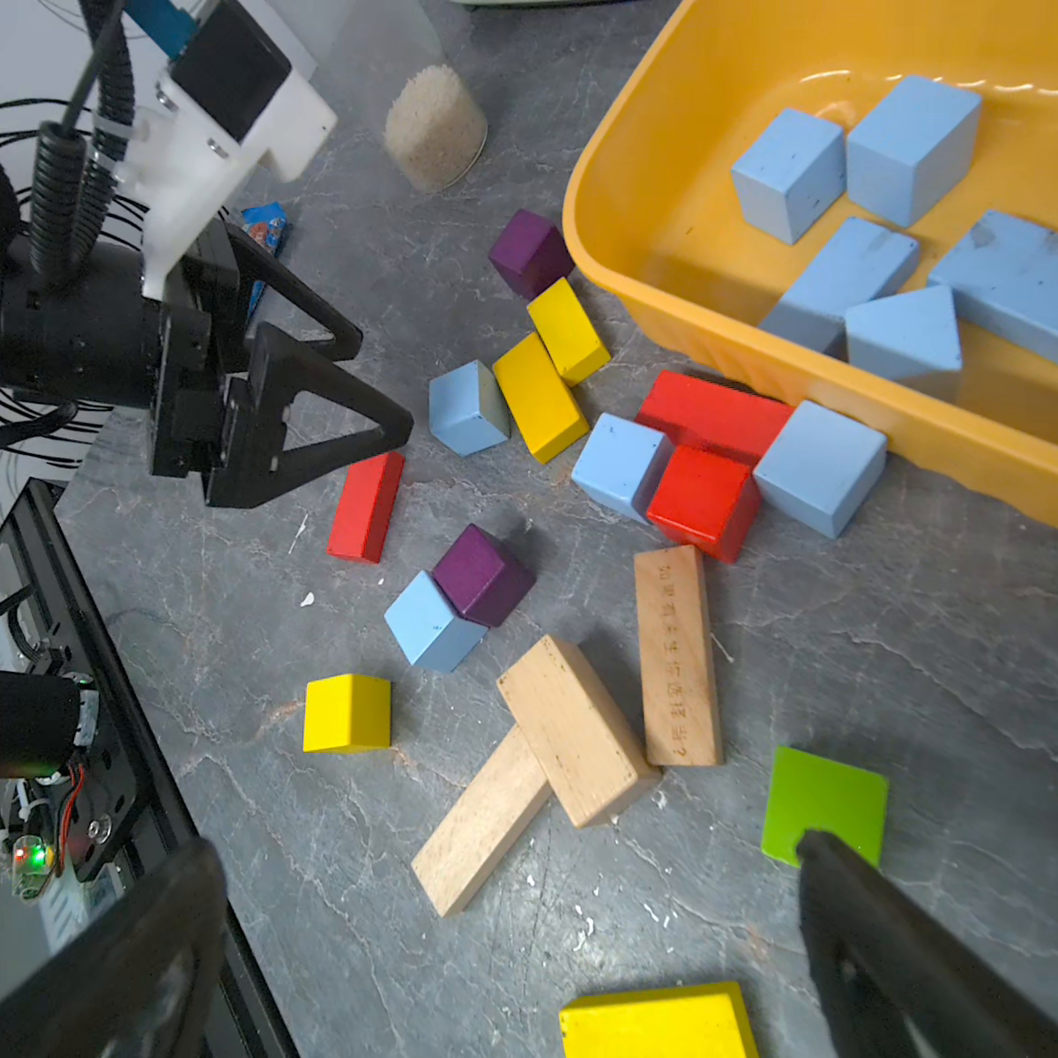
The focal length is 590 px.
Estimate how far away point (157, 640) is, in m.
0.416
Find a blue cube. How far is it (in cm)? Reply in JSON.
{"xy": [911, 141], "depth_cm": 21.0}
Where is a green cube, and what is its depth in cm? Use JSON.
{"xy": [823, 795], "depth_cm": 17.1}
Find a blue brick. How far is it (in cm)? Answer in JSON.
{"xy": [1052, 292], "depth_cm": 18.8}
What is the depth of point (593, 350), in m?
0.281
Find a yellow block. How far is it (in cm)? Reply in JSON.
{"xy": [670, 1023], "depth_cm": 18.7}
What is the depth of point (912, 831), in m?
0.182
